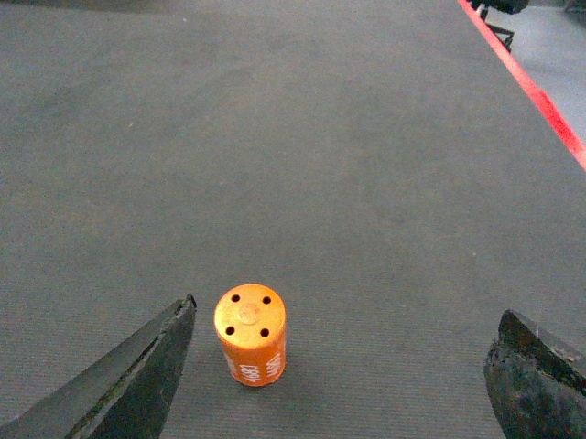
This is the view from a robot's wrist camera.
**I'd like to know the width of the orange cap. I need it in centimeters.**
approximately 4.3 cm

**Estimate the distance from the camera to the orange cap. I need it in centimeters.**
approximately 22.2 cm

